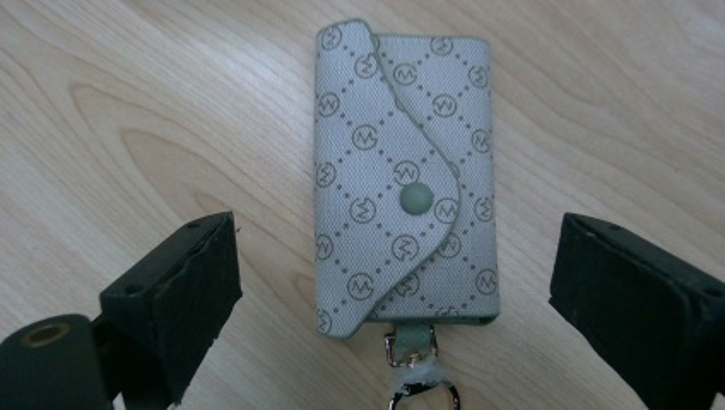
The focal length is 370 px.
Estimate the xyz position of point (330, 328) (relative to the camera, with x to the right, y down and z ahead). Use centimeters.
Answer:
(-1.0, 3.9, 11.7)

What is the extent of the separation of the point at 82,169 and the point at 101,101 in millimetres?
28

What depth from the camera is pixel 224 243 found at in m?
0.086

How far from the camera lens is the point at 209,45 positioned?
149 mm

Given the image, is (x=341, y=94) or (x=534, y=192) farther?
(x=534, y=192)

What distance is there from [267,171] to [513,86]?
10.5 centimetres

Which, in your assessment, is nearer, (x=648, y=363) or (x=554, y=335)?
(x=648, y=363)

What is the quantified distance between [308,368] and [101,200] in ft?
0.335

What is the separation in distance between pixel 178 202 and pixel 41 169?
55 mm

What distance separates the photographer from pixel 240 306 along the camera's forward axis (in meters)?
0.140

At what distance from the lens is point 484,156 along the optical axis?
12.9 cm

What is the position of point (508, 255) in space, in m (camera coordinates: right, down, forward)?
(0.057, 0.020, 0.144)

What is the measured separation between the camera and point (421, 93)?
129 millimetres

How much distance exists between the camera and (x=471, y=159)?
0.418 feet

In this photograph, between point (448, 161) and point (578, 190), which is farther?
point (578, 190)

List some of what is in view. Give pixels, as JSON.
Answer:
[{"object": "metal ring", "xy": [419, 388]}]

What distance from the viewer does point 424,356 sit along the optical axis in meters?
0.129

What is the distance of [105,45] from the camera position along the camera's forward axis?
0.149 meters
